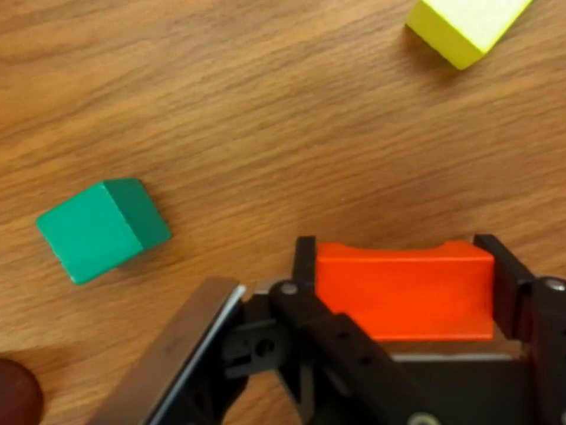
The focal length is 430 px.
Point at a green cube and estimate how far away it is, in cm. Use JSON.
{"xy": [94, 234], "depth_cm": 15.1}
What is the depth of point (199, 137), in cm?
17.8
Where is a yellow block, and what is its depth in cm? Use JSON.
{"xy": [464, 29], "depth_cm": 14.0}
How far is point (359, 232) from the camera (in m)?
0.18
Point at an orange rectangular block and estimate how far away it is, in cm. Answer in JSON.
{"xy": [405, 295], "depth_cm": 14.3}
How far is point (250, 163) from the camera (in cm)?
17.8
